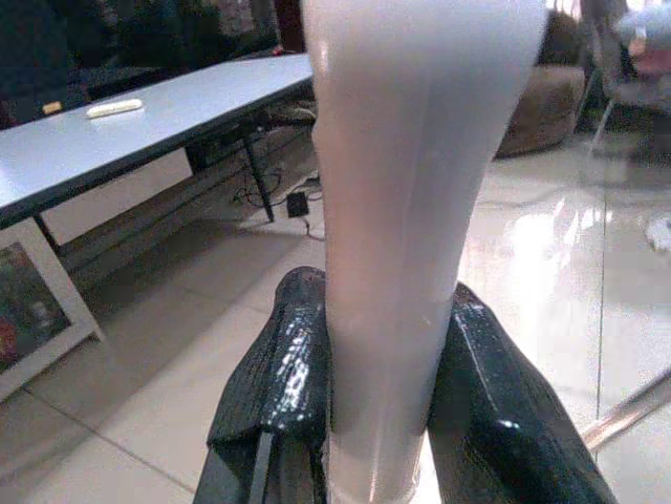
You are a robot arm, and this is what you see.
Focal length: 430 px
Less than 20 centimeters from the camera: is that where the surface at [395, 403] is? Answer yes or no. yes
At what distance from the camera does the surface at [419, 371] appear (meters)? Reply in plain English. Looking through the camera, the surface at [419, 371] is about 0.071 meters away.
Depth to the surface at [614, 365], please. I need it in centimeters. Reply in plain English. From the lens, the surface at [614, 365] is about 95.6 centimeters away.
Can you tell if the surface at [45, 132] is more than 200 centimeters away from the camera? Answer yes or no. no
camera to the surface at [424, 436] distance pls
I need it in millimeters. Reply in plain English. The camera sees the surface at [424, 436] at a depth of 91 millimeters.
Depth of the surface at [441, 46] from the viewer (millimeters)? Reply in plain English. The camera is separated from the surface at [441, 46] by 58 millimeters.
